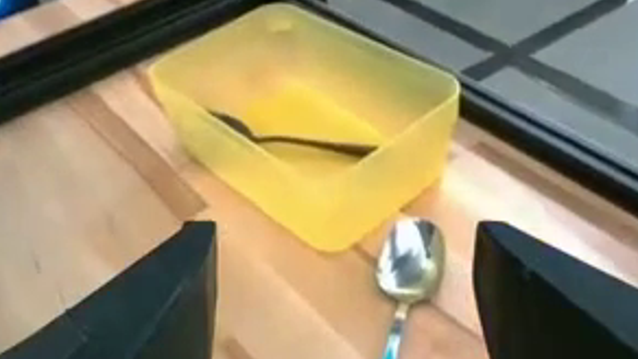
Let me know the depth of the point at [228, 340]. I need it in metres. Roughly 0.389 metres.
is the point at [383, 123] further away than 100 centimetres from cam No.
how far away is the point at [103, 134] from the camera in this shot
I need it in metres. Depth: 0.544 metres.
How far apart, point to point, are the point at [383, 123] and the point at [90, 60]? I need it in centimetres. Looks like 26.7 centimetres.
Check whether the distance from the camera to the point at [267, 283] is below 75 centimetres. Yes.
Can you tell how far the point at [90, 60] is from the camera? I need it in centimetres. It's 60.1 centimetres away.
